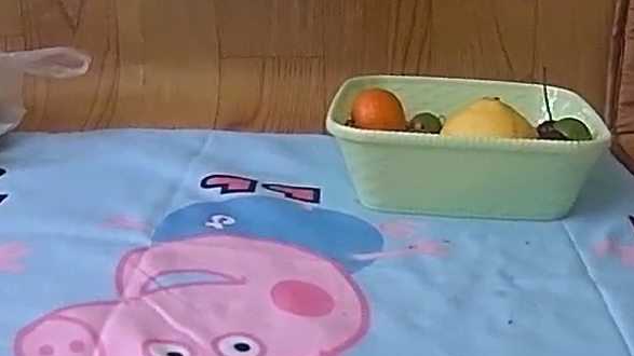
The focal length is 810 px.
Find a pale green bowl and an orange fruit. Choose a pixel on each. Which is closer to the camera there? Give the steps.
Pale green bowl: pixel (469, 182), depth ≈ 45.9 cm
Orange fruit: pixel (377, 107), depth ≈ 50.8 cm
Compare the depths: 45.9 < 50.8
Closer to the camera: pale green bowl
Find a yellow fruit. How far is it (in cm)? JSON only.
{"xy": [487, 121], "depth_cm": 46.3}
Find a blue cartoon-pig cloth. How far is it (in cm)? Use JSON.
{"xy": [242, 344], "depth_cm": 35.3}
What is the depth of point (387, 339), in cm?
35.4
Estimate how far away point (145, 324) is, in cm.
36.7
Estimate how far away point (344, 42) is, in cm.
66.1
